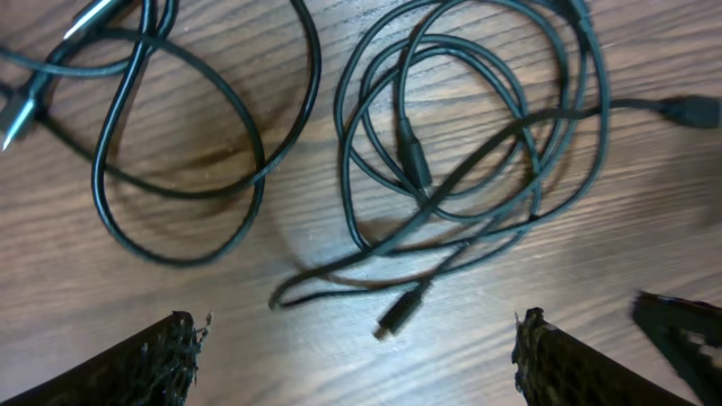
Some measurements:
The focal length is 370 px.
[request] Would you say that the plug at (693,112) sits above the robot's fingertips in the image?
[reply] Yes.
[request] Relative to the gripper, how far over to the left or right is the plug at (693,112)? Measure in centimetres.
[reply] Right 18.6 centimetres.
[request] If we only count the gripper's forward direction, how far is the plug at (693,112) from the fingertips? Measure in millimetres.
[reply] 135 millimetres.
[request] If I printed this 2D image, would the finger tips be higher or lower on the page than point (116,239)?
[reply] Lower.
